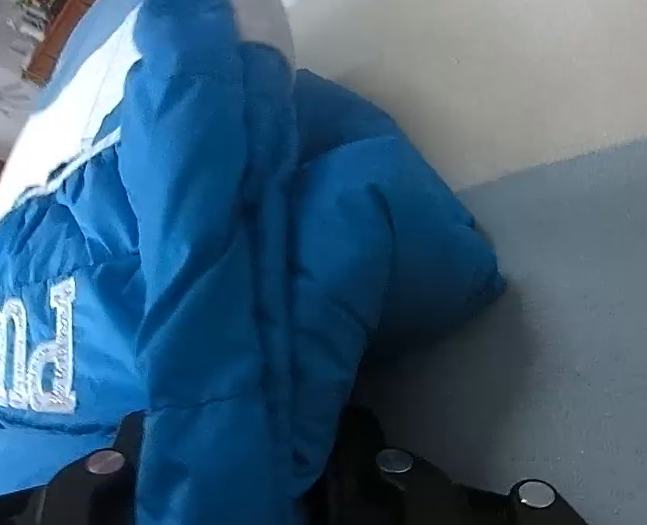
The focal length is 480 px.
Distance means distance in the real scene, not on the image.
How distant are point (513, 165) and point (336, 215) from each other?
4.7cm

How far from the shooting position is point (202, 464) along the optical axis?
0.069 metres

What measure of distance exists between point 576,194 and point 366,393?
65mm

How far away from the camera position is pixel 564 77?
9.8cm

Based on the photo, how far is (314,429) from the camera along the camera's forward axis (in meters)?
0.079

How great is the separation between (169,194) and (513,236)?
0.230 ft

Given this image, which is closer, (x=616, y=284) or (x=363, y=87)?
(x=616, y=284)

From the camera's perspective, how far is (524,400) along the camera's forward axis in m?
0.084

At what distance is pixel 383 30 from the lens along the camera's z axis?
0.477 feet

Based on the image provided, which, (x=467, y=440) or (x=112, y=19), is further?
(x=112, y=19)

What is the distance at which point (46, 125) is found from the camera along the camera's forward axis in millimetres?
557

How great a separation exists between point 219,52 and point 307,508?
8.7 cm

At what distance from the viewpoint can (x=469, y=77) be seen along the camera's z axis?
117 mm

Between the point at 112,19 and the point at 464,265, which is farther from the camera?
the point at 112,19

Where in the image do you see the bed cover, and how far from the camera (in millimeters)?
(636,342), 73 millimeters

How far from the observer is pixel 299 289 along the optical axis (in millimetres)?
83

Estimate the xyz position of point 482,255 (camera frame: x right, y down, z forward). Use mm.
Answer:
(32, -1, 92)

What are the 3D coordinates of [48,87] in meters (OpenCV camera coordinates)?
(-0.470, -0.309, 0.690)
